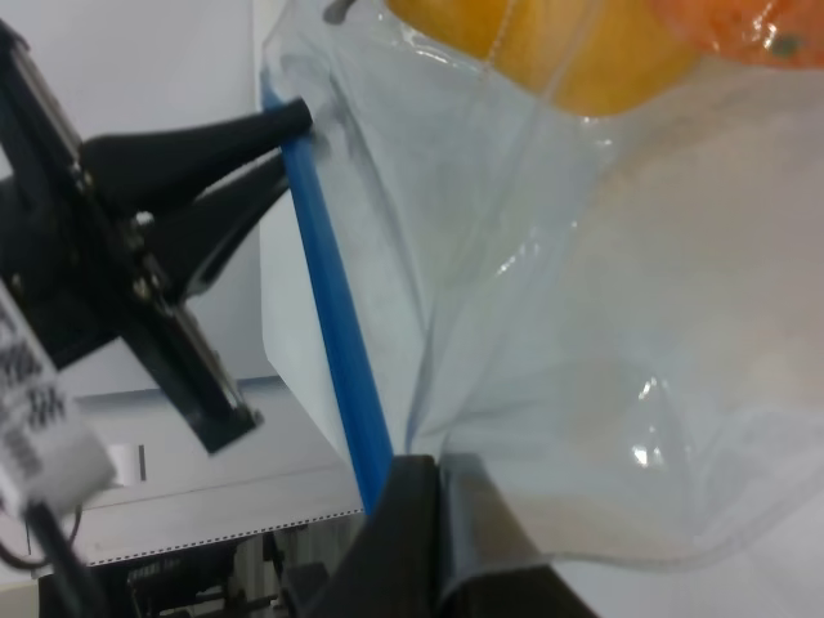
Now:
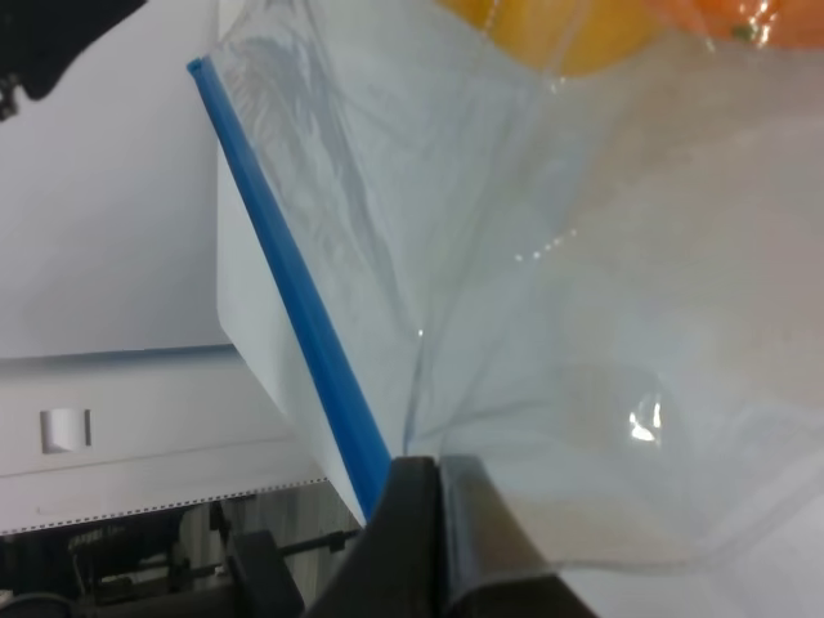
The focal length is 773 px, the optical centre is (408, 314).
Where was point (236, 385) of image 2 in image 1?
[283, 416]
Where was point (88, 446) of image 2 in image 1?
[143, 481]
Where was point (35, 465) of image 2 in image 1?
[92, 501]
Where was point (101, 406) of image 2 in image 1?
[153, 441]
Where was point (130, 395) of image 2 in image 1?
[182, 430]
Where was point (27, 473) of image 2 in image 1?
[85, 509]
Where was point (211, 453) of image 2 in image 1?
[262, 485]
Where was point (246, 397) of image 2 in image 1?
[294, 427]
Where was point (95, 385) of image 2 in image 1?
[148, 421]
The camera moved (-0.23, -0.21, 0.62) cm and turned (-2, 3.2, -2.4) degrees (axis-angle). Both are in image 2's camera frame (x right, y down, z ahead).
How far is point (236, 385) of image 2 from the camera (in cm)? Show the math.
Match in image 1: (283, 416)
Lens distortion: small
With the camera's turn undone = (283, 416) rotated by (2, -3.2, 2.4) degrees = (235, 383)
Shift in y = 383 - 385 = -2 px, too small to triangulate
Depth by eye ~ 128.1 cm
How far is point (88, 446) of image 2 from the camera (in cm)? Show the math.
Match in image 1: (143, 481)
Lens distortion: small
With the camera's turn undone = (143, 481) rotated by (2, -3.2, 2.4) degrees = (89, 444)
Shift in y = 444 - 446 = -2 px, too small to triangulate
Depth by eye ~ 124.7 cm
